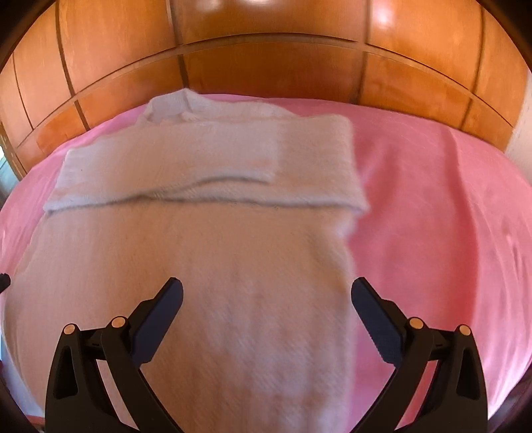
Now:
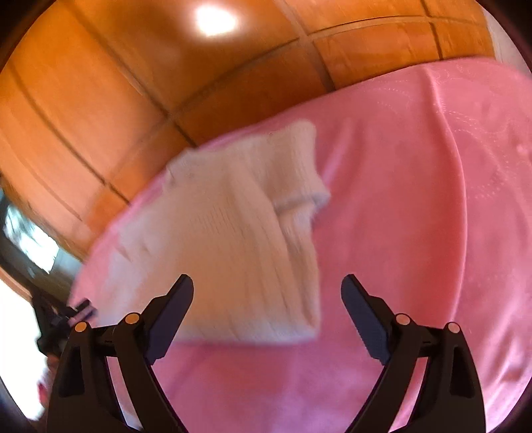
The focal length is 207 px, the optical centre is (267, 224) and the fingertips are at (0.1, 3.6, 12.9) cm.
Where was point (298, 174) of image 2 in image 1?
[343, 170]
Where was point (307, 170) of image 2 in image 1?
[350, 170]
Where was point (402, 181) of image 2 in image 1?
[427, 223]
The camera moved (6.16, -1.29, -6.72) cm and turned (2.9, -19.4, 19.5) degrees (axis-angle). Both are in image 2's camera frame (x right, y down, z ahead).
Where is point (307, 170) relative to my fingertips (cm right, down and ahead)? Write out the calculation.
Match in image 1: (350, 170)
Lens distortion: small
With the camera's turn undone = (350, 170) rotated by (-2.9, 19.4, -19.5) degrees = (416, 129)
Disparity in x = 416 - 307 = 109 px
Pixels from centre = 416 - 267 = 149 px
Depth = (focal length × move right - pixels from centre × move ahead) / disparity = (207 × 6.16 - 149 × (-6.72)) / 109 = (1275.12 - (-1001.28)) / 109 = 2276.4 / 109 = 20.9 cm
Right of the camera ≈ 4.2 cm
Down from the camera ≈ -5.8 cm
Offset = (right, down, depth) - fingertips = (4.2, -5.8, 20.9) - (0.1, 3.6, 12.9) = (4.1, -9.4, 8.0) cm
Would the fingertips close on that exact spot? no
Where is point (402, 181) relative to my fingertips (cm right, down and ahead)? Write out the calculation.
Match in image 1: (427, 223)
Lens distortion: too large to triangulate
Estimated depth ≈ 16.7 cm
Right of the camera ≈ 13.2 cm
Down from the camera ≈ -4.2 cm
Offset = (right, down, depth) - fingertips = (13.2, -4.2, 16.7) - (0.1, 3.6, 12.9) = (13.1, -7.8, 3.8) cm
Would the fingertips close on that exact spot? no
